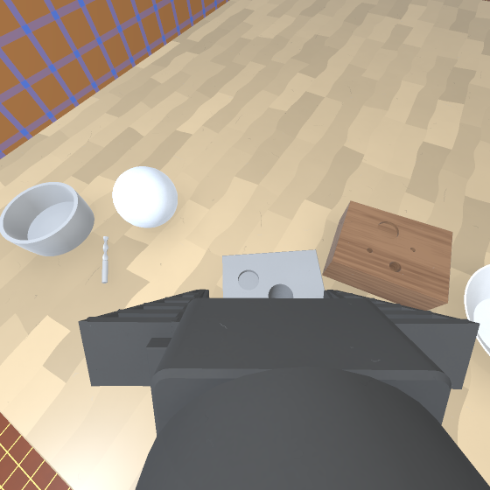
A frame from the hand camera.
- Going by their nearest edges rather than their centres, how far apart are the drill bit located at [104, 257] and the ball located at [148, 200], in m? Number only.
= 0.035
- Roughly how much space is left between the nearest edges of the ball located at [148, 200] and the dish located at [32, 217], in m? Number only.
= 0.042
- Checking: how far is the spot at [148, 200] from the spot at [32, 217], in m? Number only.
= 0.171
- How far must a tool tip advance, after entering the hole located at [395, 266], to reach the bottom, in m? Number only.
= 0.011
